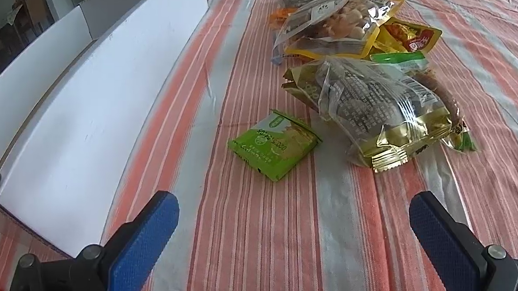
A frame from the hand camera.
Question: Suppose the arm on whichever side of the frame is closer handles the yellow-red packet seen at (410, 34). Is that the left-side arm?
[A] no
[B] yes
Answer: A

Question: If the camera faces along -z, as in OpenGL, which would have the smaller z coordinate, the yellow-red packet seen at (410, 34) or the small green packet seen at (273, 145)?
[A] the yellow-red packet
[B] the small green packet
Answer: A

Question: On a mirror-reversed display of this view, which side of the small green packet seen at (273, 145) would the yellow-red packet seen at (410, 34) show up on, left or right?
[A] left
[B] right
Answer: A

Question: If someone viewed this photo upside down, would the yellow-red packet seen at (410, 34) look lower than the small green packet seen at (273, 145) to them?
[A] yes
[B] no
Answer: A

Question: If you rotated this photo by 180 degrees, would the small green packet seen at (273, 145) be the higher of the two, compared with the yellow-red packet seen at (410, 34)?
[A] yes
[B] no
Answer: A

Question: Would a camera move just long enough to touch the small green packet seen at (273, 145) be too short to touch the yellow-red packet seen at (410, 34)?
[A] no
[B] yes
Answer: B

